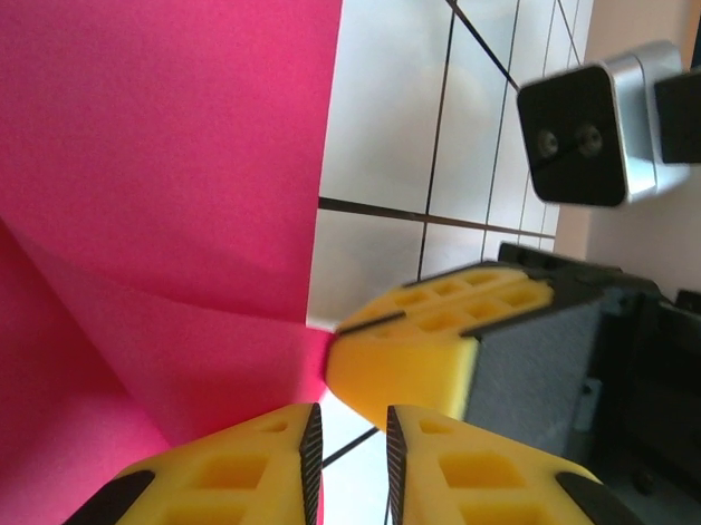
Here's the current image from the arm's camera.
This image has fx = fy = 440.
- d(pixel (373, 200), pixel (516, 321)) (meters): 0.083
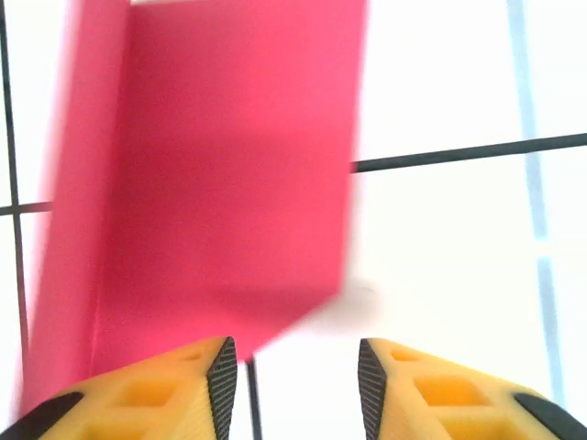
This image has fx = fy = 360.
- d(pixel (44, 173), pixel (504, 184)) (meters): 0.177
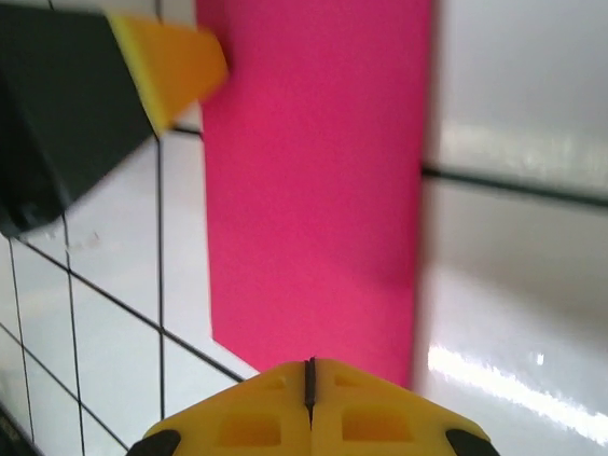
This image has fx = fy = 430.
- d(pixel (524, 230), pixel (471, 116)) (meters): 0.031
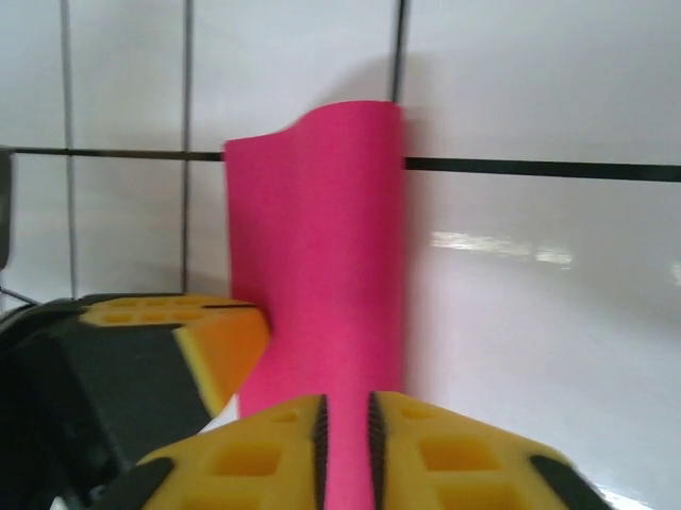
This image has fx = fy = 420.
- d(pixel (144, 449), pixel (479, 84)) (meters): 0.154
